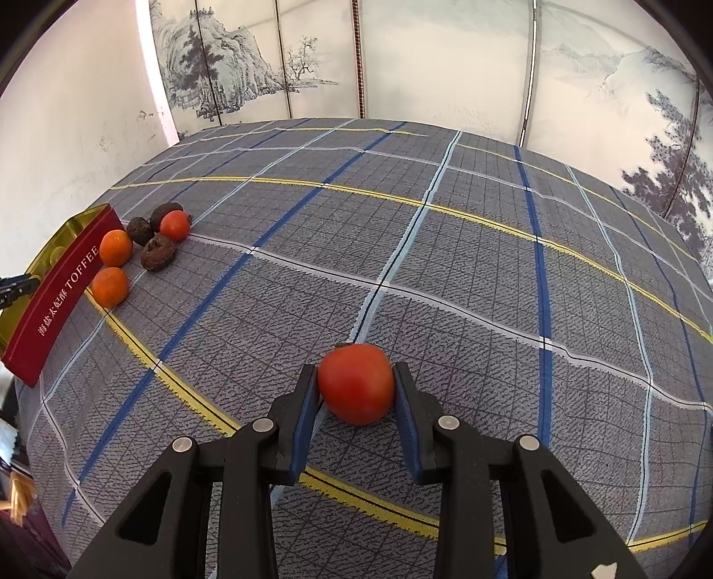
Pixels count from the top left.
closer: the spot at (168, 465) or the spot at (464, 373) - the spot at (168, 465)
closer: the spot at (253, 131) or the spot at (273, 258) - the spot at (273, 258)
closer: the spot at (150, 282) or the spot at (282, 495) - the spot at (282, 495)
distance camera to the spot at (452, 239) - 19.3 centimetres
